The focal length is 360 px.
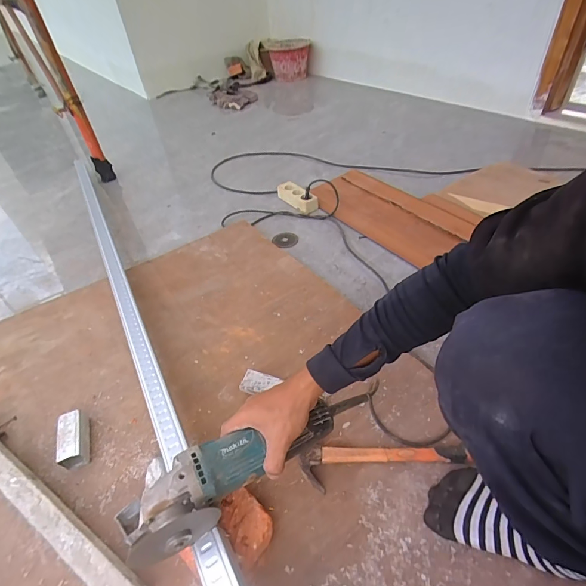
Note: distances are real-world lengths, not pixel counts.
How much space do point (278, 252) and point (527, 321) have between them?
800 mm

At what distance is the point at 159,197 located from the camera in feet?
4.395

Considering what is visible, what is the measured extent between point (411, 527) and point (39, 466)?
592 millimetres

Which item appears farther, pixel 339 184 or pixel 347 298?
pixel 339 184

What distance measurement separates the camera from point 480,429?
0.723 feet

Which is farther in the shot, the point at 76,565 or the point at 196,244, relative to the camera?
the point at 196,244

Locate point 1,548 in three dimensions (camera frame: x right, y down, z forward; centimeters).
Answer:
(-41.8, 36.7, 51.7)

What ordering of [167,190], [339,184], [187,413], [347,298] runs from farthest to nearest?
[167,190], [339,184], [347,298], [187,413]

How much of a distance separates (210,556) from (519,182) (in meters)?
1.214

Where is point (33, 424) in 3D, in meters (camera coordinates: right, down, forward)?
(-0.466, 0.236, 0.647)

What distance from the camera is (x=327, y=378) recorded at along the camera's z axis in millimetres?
428

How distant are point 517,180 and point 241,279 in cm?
88.8

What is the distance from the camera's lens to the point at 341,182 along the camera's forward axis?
124.4 centimetres

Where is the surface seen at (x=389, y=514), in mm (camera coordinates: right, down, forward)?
(136, 312, 508)

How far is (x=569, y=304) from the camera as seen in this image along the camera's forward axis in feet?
0.671

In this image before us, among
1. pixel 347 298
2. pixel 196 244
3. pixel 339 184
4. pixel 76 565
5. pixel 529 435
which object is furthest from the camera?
pixel 339 184

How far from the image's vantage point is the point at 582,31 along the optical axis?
115.5cm

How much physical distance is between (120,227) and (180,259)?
501 millimetres

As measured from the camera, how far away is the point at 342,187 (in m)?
1.217

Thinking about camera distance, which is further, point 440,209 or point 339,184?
point 339,184

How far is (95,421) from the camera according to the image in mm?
649

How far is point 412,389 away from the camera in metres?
0.639

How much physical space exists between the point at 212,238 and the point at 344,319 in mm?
493
